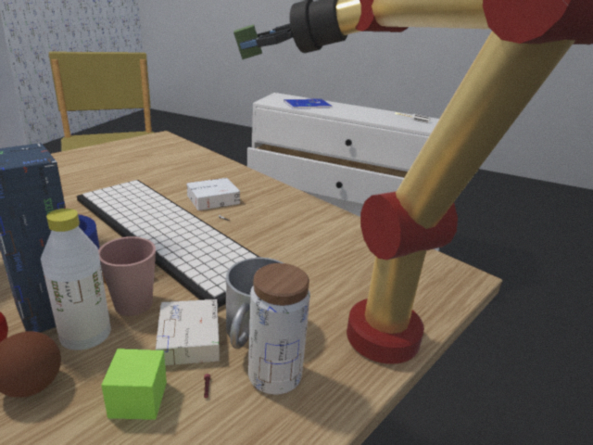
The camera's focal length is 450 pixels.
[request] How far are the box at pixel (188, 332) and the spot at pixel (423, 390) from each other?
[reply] The straight-line distance between the box at pixel (188, 332) and the spot at pixel (423, 390) is 125.2 cm.
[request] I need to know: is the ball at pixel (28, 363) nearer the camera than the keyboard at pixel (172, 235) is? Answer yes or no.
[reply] yes
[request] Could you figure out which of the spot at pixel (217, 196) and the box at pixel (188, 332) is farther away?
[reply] Out of the spot at pixel (217, 196) and the box at pixel (188, 332), the one further from the camera is the spot at pixel (217, 196).
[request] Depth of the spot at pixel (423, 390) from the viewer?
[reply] The spot at pixel (423, 390) appears at a camera distance of 156.6 cm.
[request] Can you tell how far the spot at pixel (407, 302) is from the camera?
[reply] The picture puts the spot at pixel (407, 302) at a depth of 54.0 cm.
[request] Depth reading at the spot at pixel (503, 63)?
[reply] The spot at pixel (503, 63) has a depth from the camera of 34.6 cm.
